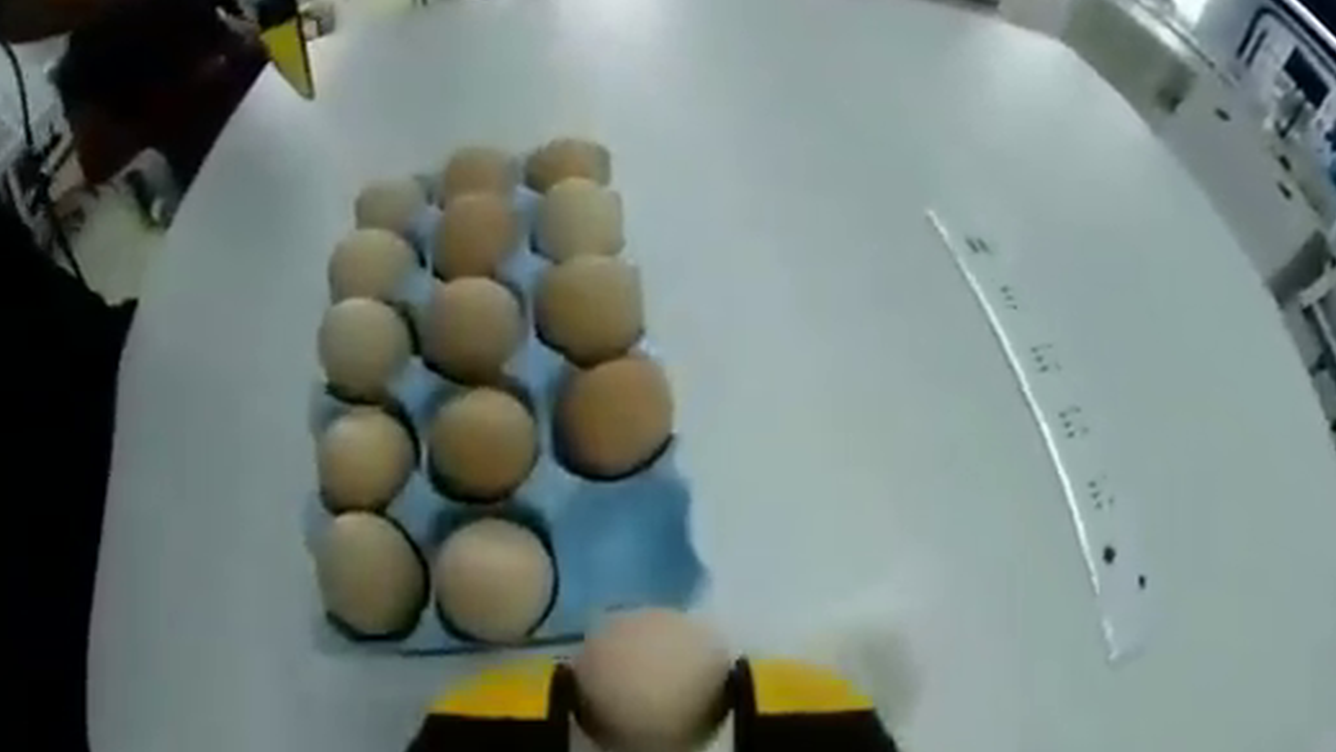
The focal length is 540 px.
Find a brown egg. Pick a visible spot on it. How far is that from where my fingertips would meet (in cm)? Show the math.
Where the fingertips would meet: at (698, 629), depth ≈ 12.8 cm
Brown egg: at (585, 302), depth ≈ 19.1 cm
Ahead = object depth - fingertip depth = 19.1 - 12.8 = 6.3 cm
Right of the fingertips ≈ -3.6 cm
Down from the fingertips ≈ -9.3 cm
Straight-line distance = sqrt(ahead^2 + right^2 + down^2) = sqrt(6.3^2 + (-3.6)^2 + (-9.3)^2) = 11.8 cm
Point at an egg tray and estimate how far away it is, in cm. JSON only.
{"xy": [613, 534], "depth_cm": 18.0}
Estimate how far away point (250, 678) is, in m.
0.161
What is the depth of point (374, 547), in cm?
15.3
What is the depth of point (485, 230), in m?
0.212
